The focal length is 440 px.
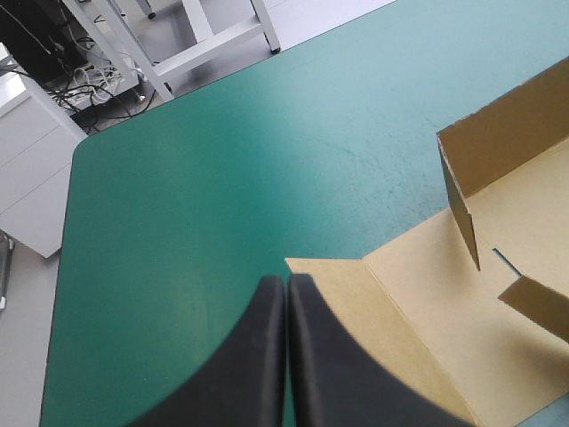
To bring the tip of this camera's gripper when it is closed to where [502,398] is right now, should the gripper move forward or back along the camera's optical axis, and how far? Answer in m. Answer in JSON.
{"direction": "forward", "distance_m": 0.177}

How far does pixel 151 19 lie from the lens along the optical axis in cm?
164.6

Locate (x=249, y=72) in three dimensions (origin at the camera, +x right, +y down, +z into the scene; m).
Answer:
(-0.043, -0.160, 0.591)

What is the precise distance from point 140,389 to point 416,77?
1.364 ft

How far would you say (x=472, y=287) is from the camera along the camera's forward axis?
342 mm

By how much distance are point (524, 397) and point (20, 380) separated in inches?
47.76

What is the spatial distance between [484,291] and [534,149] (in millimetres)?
138

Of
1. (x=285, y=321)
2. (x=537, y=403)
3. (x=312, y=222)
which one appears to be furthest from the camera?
(x=312, y=222)

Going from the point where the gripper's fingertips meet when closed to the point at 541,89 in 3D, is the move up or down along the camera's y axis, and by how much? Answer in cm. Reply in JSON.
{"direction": "up", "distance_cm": 11.1}

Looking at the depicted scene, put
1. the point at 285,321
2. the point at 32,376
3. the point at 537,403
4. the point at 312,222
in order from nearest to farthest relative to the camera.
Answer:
the point at 285,321 < the point at 537,403 < the point at 312,222 < the point at 32,376

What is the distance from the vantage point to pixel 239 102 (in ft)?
1.837

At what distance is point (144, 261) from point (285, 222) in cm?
15.4

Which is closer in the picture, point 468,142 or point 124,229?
point 468,142

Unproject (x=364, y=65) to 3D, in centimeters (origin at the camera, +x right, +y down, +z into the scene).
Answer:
(10.0, -15.2, 52.9)

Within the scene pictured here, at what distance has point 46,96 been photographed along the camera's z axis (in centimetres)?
115.7

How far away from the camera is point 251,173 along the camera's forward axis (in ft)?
1.588

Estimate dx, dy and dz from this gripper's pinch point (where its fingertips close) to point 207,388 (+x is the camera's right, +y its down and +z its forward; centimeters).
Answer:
(-1.3, -0.1, -5.2)

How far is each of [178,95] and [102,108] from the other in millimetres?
300

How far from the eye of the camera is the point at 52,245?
50.76 inches

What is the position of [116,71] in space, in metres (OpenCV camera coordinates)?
(-0.534, -0.388, 1.431)

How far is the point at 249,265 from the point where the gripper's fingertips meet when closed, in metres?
0.302

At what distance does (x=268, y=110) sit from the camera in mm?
535

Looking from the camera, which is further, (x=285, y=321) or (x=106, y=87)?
(x=106, y=87)

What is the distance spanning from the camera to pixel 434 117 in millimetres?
451

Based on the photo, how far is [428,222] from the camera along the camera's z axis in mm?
385

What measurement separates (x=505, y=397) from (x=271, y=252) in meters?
0.215

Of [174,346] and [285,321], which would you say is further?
[174,346]
